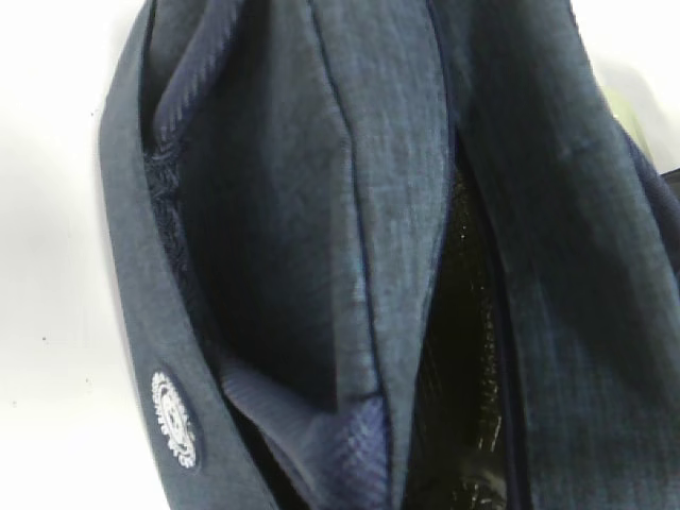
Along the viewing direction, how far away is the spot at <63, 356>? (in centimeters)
The depth is 26.7 centimeters.
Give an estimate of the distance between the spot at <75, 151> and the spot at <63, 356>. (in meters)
I get 0.108 meters.
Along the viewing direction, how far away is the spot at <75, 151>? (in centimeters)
Its depth is about 28.5 centimeters.
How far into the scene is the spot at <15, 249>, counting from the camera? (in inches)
10.6 inches.
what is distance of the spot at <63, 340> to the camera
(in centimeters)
Depth: 26.8 centimeters.
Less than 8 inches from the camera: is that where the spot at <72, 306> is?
no
